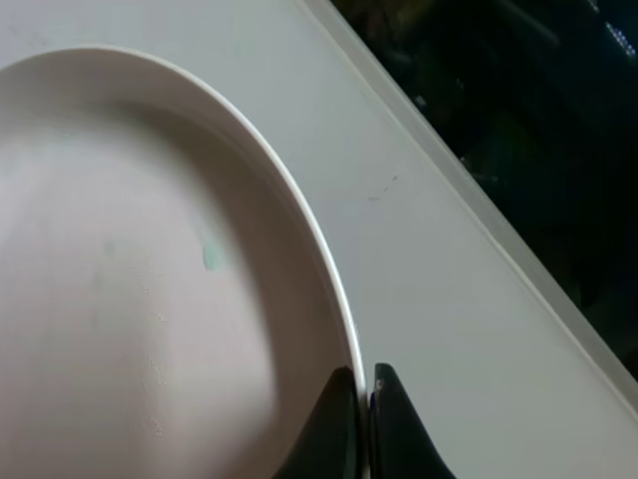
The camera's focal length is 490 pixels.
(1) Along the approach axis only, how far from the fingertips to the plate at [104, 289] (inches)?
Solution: 1.7 inches
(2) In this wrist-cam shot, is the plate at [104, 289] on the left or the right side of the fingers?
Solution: left
